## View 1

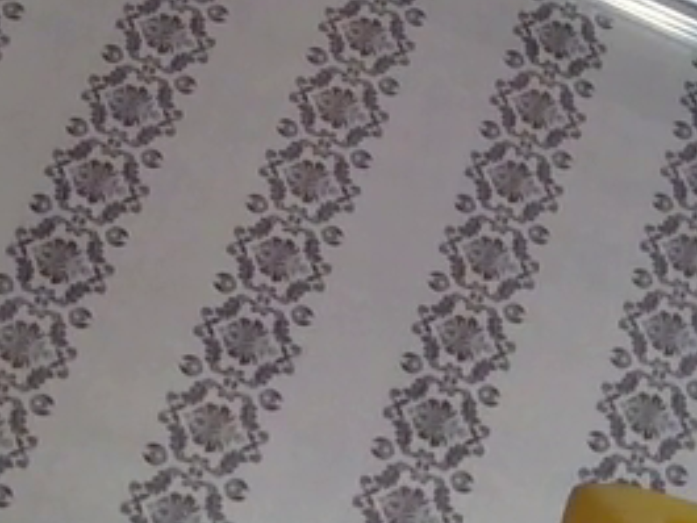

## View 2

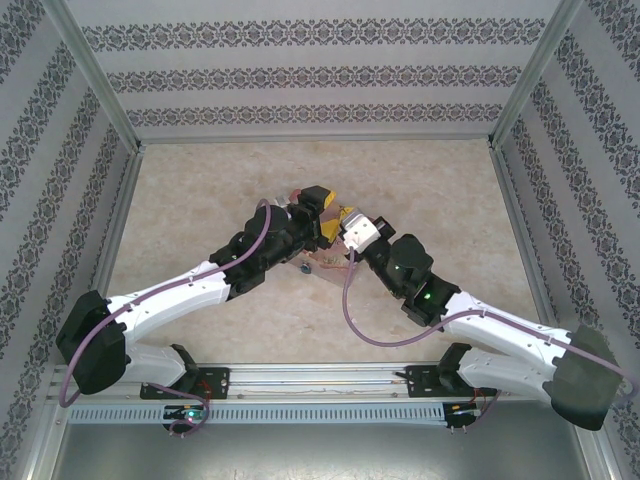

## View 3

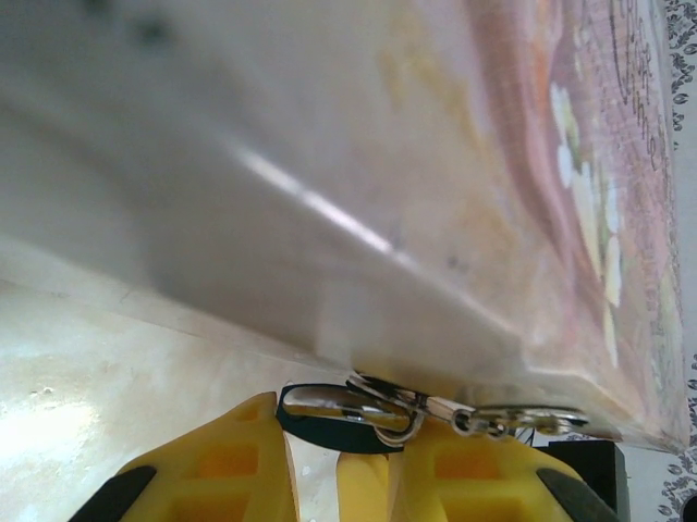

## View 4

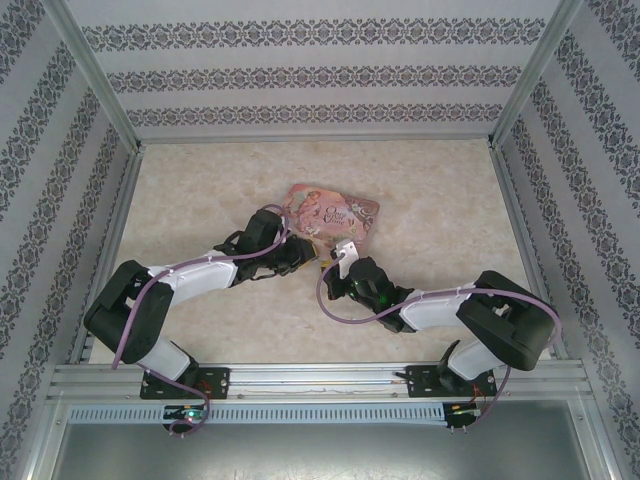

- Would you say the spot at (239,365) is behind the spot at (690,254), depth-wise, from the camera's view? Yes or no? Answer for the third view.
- No
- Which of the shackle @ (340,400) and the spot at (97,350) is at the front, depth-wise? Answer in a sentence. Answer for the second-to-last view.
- In the depth comparison of the shackle @ (340,400) and the spot at (97,350), the closer one is the shackle @ (340,400).
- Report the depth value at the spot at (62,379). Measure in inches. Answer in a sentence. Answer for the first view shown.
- Measured from the camera, the spot at (62,379) is 25.6 in away.
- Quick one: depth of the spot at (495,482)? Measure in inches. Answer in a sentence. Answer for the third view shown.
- The spot at (495,482) sits 2.4 in from the camera.
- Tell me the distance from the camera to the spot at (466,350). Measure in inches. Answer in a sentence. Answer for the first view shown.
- The depth of the spot at (466,350) is 28.6 in.
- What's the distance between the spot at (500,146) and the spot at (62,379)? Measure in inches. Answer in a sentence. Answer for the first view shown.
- The segment joining the spot at (500,146) and the spot at (62,379) has a length of 13.7 in.
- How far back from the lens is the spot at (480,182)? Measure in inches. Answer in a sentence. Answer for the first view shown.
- The estimated depth of the spot at (480,182) from the camera is 29.7 in.
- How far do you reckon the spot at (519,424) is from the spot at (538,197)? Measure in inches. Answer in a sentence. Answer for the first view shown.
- The spot at (519,424) and the spot at (538,197) sit about 6.2 in from each other.
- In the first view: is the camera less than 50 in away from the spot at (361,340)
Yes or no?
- Yes
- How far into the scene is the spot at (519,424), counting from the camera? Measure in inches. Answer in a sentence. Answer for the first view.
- The estimated depth of the spot at (519,424) from the camera is 28.5 in.
